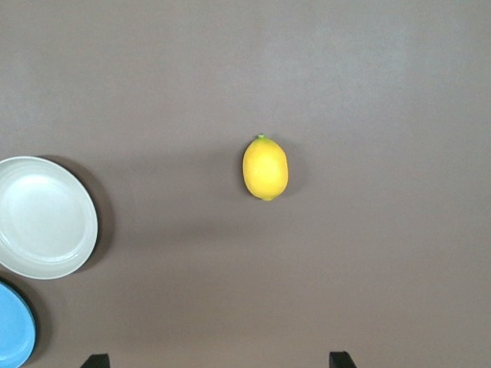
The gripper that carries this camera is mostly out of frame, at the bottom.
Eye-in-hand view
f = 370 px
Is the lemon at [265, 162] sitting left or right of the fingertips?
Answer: Right.
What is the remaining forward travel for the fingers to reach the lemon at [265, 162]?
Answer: 35.8 cm.
